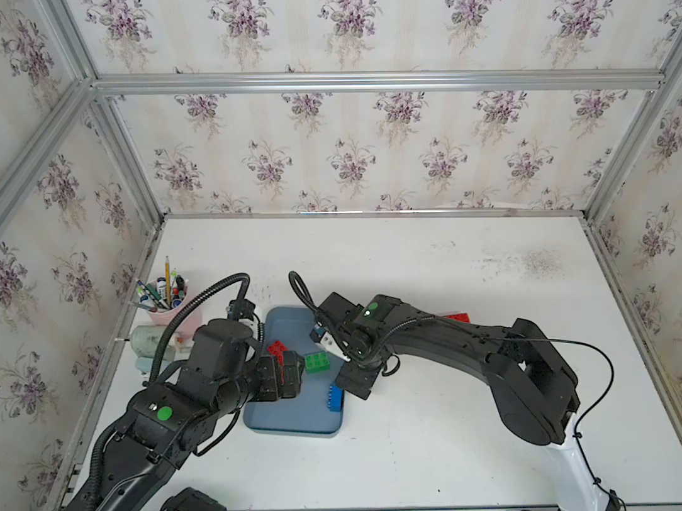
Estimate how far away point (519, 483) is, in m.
0.82
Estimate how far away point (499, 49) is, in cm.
95.9
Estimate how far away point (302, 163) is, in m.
1.16
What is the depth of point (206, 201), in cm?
124.2
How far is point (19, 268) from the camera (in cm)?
79.0
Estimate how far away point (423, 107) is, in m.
1.06
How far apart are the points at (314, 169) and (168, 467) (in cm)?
83.3
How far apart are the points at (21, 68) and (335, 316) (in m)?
0.69
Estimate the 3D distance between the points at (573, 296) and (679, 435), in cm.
34.6
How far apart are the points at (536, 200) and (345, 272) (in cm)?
58.3
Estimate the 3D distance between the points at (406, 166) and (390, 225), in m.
0.16
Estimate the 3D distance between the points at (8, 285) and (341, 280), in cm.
63.4
